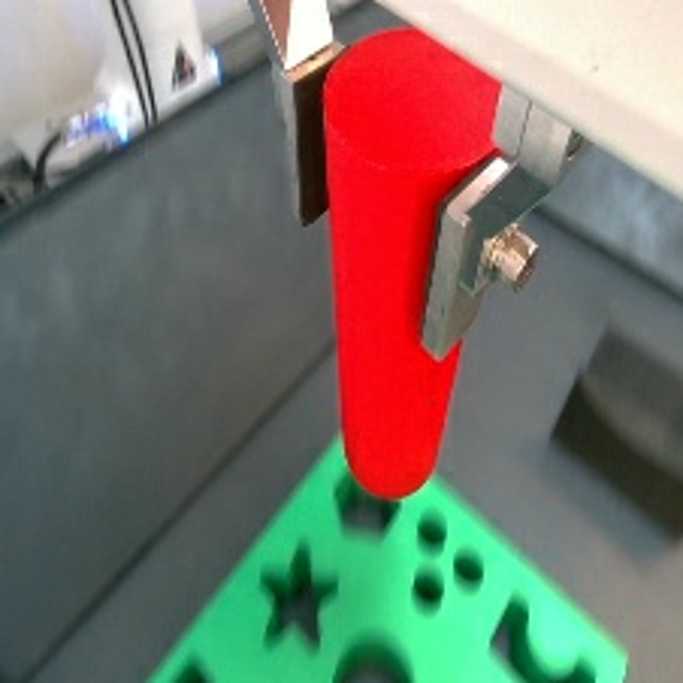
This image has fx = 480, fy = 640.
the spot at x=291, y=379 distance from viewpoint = 467 mm.
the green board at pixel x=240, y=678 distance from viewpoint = 301 mm.
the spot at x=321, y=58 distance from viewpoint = 140 mm.
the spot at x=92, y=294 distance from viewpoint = 375 mm.
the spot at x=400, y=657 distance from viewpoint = 311 mm.
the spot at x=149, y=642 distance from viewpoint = 359 mm.
